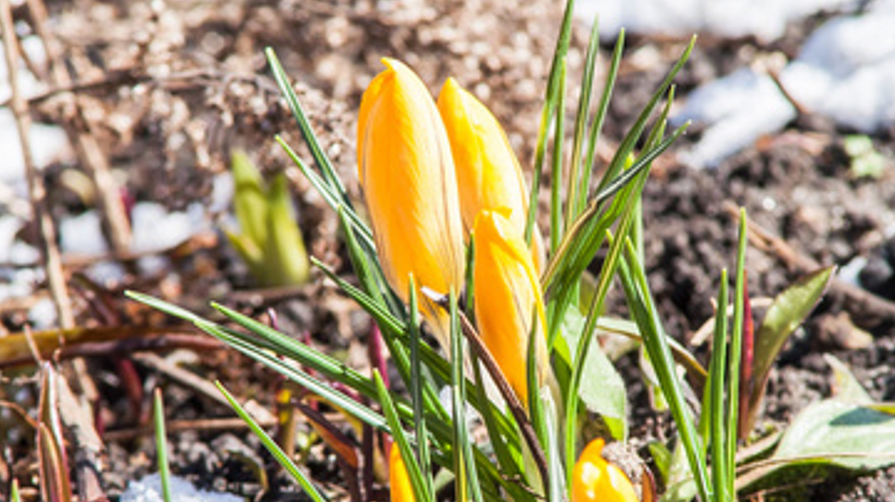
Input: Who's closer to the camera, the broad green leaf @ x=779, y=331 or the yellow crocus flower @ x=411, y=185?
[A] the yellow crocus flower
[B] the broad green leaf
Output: [A]
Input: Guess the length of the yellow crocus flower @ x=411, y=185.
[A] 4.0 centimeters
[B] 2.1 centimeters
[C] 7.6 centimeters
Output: [A]
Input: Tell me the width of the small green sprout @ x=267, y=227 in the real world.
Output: 1.7 centimeters.
